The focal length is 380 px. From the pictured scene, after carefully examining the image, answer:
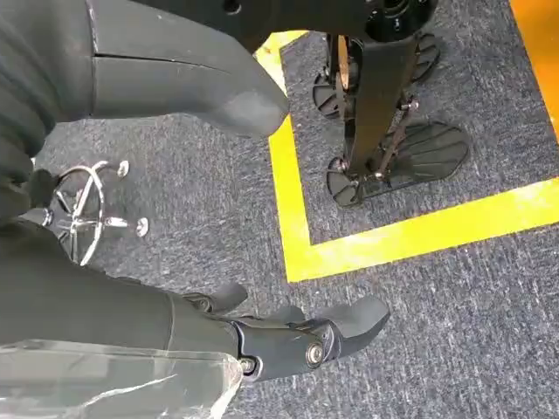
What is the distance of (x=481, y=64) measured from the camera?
0.625 m

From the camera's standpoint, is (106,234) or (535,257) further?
(106,234)

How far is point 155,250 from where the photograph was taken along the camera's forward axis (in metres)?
0.969

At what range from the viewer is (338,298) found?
683 mm

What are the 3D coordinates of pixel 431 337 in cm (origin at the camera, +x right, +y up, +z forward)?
(23.8, -20.1, 58.4)

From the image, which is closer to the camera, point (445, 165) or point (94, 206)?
point (445, 165)

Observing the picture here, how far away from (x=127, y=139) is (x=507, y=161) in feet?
3.254

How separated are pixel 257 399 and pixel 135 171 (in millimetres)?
698

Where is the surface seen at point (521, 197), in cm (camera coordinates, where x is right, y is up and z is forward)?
(36.3, 1.8, 55.5)

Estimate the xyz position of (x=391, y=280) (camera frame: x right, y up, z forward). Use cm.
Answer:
(19.1, -12.1, 63.7)

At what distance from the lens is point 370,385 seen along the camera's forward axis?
0.618m

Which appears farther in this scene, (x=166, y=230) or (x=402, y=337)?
(x=166, y=230)

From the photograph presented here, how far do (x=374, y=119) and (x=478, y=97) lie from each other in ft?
0.914

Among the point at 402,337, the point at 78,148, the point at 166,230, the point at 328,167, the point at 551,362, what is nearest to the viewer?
the point at 551,362

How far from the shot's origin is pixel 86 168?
109.0cm

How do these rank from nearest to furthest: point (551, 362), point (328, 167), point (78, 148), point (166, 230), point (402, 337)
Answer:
1. point (551, 362)
2. point (402, 337)
3. point (328, 167)
4. point (166, 230)
5. point (78, 148)

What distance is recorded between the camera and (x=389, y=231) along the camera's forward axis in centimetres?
65.5

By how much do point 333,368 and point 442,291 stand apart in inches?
9.12

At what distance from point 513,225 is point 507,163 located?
9.8 cm

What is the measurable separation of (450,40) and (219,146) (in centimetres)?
54.0

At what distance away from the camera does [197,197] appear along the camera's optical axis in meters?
0.930

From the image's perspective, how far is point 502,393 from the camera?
51.9 cm

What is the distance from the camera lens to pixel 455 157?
0.611m
